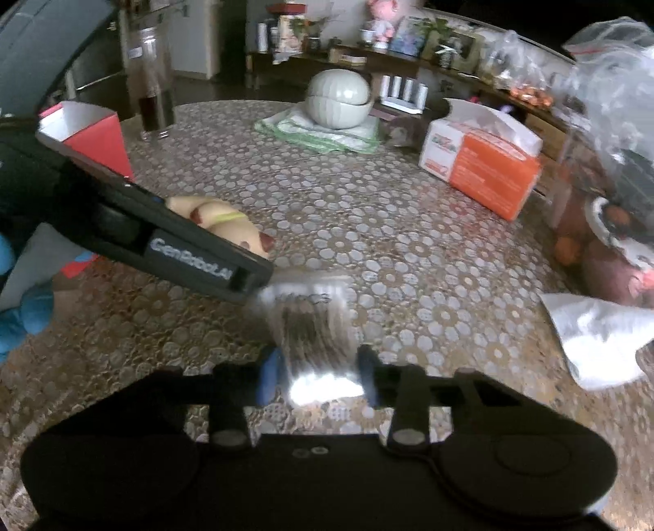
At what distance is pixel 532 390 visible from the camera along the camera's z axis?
166 mm

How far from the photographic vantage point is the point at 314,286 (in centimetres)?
16.8

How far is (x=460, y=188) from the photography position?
1.022 ft

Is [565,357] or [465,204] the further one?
[465,204]

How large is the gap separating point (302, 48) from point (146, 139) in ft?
6.815

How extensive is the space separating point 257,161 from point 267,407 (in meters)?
0.270

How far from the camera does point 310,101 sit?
14.08 inches

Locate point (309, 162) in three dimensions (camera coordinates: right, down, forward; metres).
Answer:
(-0.013, -0.133, 0.331)

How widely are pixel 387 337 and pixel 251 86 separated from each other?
2.546m

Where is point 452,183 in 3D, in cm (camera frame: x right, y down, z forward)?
(15.1, -11.0, 31.6)

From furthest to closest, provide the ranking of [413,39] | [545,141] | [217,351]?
[413,39]
[545,141]
[217,351]

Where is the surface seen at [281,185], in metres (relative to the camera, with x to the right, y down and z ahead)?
(-0.040, -0.094, 0.295)

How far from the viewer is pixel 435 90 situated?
145.5cm

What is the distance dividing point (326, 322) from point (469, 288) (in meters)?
0.137

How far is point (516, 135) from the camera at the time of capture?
0.840ft

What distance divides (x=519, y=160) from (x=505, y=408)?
29.2cm

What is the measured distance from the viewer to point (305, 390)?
13.0 cm

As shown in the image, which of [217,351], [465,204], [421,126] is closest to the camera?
[217,351]

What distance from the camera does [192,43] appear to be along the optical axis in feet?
7.212

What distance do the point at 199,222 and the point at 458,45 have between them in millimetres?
1799

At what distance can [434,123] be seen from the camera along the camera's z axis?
29.4 centimetres

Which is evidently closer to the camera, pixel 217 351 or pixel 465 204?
pixel 217 351

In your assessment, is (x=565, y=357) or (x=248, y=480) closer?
(x=248, y=480)
